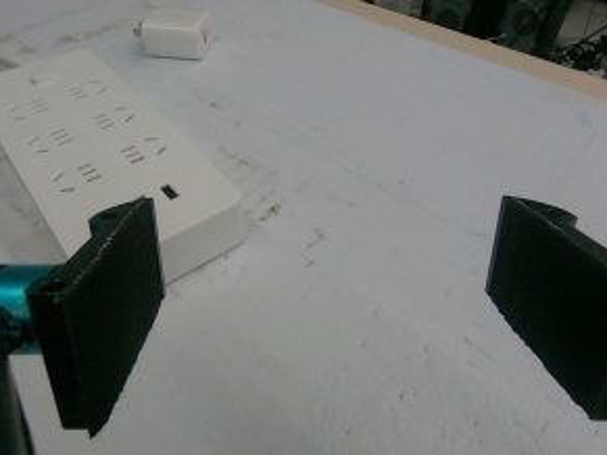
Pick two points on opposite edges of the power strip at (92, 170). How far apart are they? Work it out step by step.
True span ≈ 8.7 cm
Edges: (38, 203), (170, 124)
Span in pixels = √((170 - 38)² + (203 - 124)²) = 154 px
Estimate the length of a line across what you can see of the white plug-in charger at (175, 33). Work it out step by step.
True span ≈ 6.3 cm
Edges: (136, 33), (211, 33)
Span in pixels = 211 - 136 = 75 px
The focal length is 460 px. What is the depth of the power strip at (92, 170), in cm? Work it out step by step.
Distance from the camera = focal length · true span / span in pixels = 460 · 8.7 / 154 = 26.0 cm
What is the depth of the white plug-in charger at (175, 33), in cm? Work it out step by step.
Distance from the camera = focal length · true span / span in pixels = 460 · 6.3 / 75 = 38.6 cm
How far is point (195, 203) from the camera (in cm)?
22.5
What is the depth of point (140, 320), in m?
0.098
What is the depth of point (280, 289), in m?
0.228
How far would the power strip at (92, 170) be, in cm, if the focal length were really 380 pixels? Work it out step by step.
Distance from the camera = focal length · true span / span in pixels = 380 · 8.7 / 154 = 21.5 cm
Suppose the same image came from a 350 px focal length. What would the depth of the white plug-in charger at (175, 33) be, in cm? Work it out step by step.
Distance from the camera = focal length · true span / span in pixels = 350 · 6.3 / 75 = 29.4 cm
